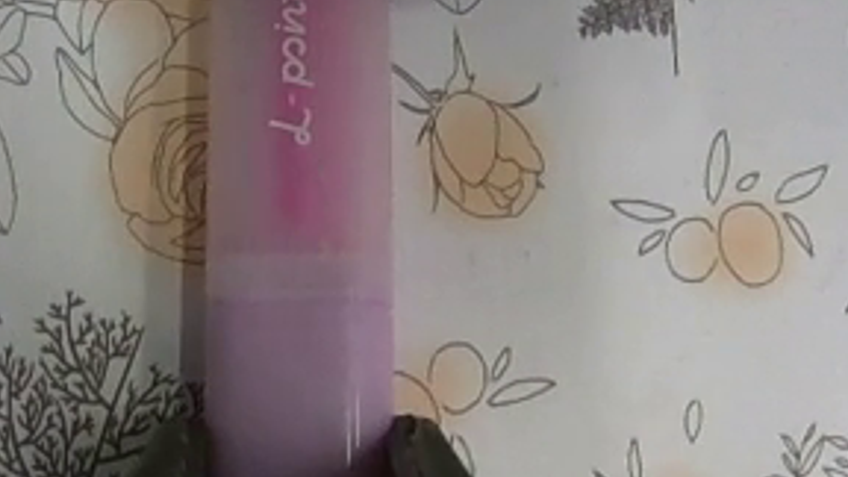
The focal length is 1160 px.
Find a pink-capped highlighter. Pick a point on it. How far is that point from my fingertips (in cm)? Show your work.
Where the fingertips would meet: pixel (308, 444), depth ≈ 14.9 cm
Pink-capped highlighter: pixel (301, 354), depth ≈ 13.9 cm
Ahead = object depth - fingertip depth = 13.9 - 14.9 = -1.0 cm
Right of the fingertips ≈ -0.1 cm
Down from the fingertips ≈ -1.2 cm
Total distance = sqrt(ahead^2 + right^2 + down^2) = sqrt((-1.0)^2 + (-0.1)^2 + (-1.2)^2) = 1.6 cm
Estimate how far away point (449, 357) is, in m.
0.163
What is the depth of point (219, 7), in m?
0.148
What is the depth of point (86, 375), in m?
0.152
